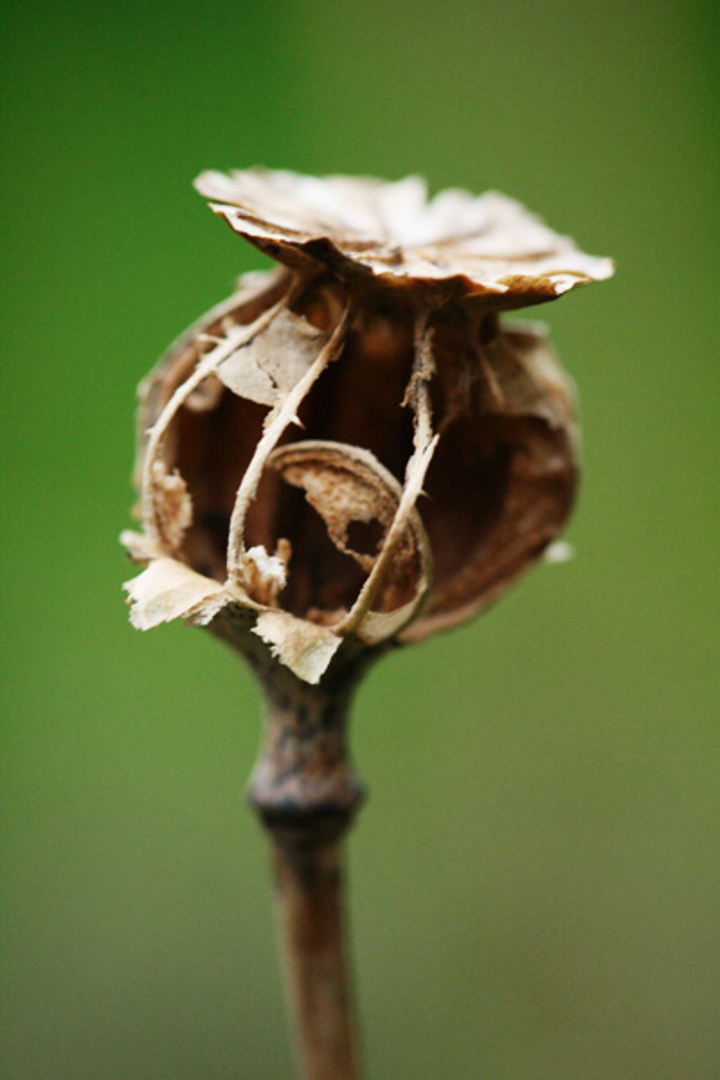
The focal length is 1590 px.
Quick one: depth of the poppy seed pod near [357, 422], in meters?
0.106 meters
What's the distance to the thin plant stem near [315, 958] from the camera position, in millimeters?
112 millimeters
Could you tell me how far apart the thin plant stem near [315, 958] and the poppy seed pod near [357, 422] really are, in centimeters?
3.8 centimeters
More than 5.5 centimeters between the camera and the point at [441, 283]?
yes
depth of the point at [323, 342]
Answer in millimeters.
101 millimeters
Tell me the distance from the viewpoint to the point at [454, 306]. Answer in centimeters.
10.0 centimeters
